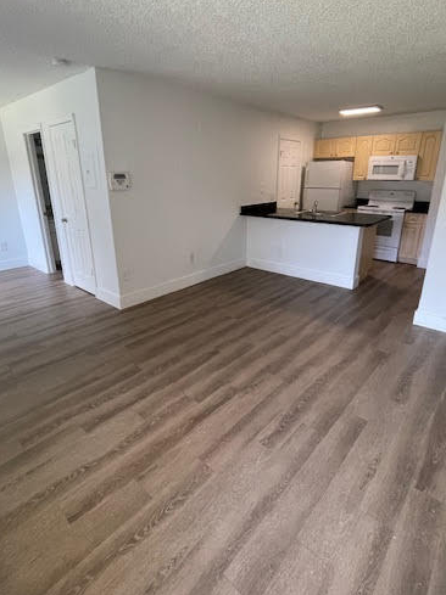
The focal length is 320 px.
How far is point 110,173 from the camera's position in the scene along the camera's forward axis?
10.7ft

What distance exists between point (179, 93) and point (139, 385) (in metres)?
3.40

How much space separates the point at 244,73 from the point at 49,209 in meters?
3.59

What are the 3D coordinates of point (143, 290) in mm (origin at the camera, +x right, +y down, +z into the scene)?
(-1002, -113, 3962)

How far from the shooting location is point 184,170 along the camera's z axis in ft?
13.3

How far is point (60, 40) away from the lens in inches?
92.4

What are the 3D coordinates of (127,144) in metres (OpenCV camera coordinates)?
(-1.05, -1.69, 3.35)

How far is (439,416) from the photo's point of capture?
214 cm

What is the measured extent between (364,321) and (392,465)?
1.85 m

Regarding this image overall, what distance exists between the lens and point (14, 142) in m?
4.73

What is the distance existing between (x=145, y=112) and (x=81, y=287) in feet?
8.07

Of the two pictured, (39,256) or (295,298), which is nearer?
(295,298)

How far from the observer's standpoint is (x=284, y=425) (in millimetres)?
2065

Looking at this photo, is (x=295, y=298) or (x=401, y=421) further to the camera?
(x=295, y=298)

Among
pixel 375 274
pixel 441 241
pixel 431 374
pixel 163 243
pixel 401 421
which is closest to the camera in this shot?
pixel 401 421

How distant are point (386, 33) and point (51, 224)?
16.1 ft

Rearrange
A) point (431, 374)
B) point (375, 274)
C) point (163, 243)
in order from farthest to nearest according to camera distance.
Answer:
point (375, 274), point (163, 243), point (431, 374)

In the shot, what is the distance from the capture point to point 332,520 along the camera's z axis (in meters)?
1.53

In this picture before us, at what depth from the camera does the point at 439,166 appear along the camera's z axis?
15.2 ft

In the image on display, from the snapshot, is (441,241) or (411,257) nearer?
(441,241)

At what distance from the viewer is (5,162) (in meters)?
5.01

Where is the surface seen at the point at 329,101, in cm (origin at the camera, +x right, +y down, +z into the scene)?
(154, -286, 441)

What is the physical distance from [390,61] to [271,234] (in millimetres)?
2655
